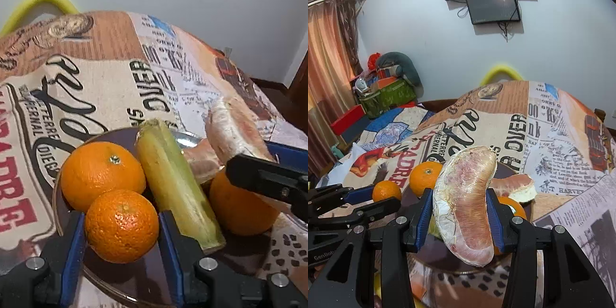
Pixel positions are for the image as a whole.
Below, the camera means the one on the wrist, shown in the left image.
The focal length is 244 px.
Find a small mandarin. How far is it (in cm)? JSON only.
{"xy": [122, 225], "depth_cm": 10.4}
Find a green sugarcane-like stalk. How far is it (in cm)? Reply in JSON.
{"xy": [178, 185], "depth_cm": 16.7}
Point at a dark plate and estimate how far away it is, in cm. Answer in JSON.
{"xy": [146, 281], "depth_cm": 14.9}
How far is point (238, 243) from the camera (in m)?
0.180
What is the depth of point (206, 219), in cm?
15.5
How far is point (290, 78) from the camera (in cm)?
180.7
